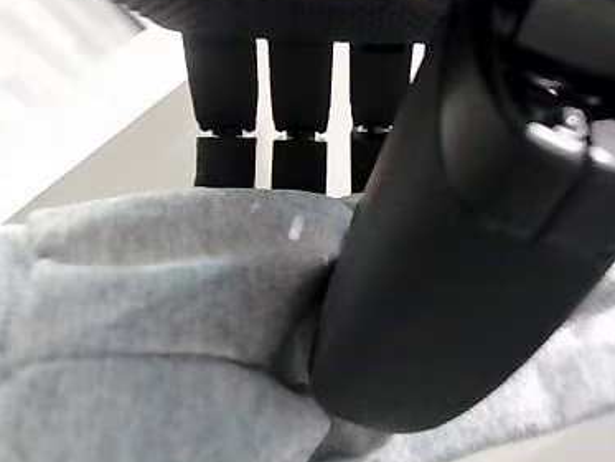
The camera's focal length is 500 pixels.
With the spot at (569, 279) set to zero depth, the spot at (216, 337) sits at 3.9 cm.
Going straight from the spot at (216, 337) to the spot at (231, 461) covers 2.4 cm.
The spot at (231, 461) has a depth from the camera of 10.0 cm.
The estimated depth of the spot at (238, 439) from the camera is 10.0 cm.
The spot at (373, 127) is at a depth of 12.8 cm.
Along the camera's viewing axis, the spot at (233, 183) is 12.4 cm out.
